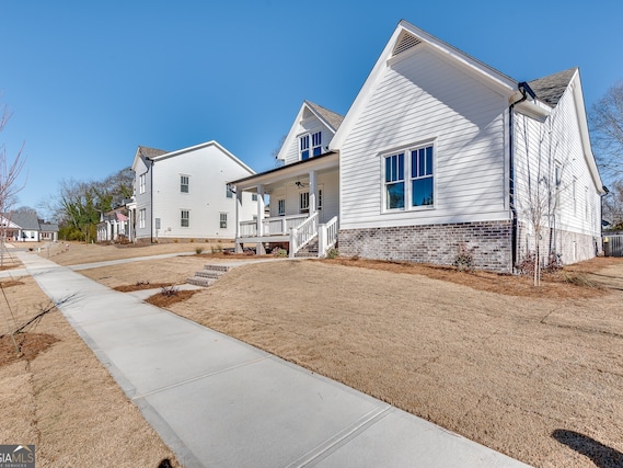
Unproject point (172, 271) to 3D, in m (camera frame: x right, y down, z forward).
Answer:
(-5.29, 1.42, 12.02)

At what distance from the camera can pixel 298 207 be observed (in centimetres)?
1848

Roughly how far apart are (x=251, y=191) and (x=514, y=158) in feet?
49.2

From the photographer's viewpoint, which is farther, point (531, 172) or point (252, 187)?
point (252, 187)

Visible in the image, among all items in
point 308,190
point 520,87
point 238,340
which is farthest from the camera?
point 308,190

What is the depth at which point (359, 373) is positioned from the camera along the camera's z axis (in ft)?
11.2

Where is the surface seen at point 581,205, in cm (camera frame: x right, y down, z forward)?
(1313, -138, 1509)

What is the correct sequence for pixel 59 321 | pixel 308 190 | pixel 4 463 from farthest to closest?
pixel 308 190
pixel 59 321
pixel 4 463

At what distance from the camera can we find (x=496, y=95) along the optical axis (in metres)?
8.76

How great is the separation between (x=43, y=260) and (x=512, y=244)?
94.7 feet

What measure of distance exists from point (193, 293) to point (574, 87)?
1711cm

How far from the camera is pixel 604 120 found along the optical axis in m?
28.4

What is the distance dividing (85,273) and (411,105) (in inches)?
597

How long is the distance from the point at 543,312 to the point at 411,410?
3.94m

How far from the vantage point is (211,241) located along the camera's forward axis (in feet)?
102

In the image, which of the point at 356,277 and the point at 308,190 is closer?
the point at 356,277

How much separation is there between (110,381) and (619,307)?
7.78 m

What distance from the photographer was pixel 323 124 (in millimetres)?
17524

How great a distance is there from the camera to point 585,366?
333cm

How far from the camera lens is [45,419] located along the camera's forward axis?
2659 millimetres

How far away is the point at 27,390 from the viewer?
3.17 meters

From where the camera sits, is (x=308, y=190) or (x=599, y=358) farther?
(x=308, y=190)

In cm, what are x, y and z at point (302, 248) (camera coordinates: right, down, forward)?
(-37, 61, 1350)
